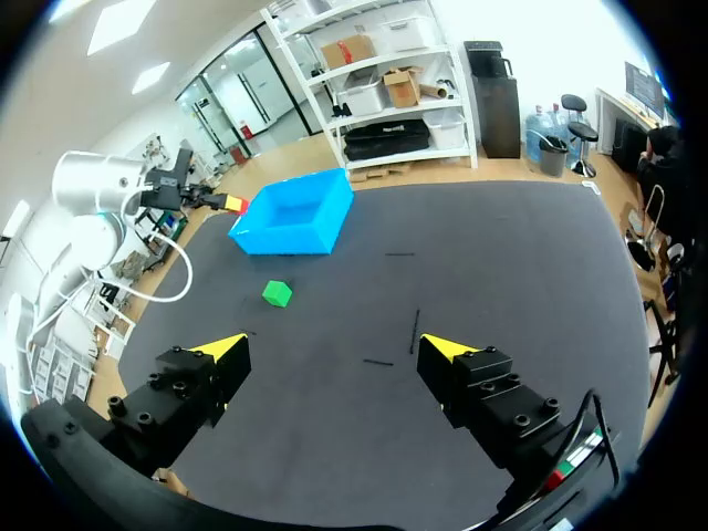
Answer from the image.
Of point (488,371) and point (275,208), point (275,208) is lower.
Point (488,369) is 0.182 metres above the table.
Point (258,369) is 0.000 metres above the table.
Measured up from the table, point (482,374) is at 0.181 metres.
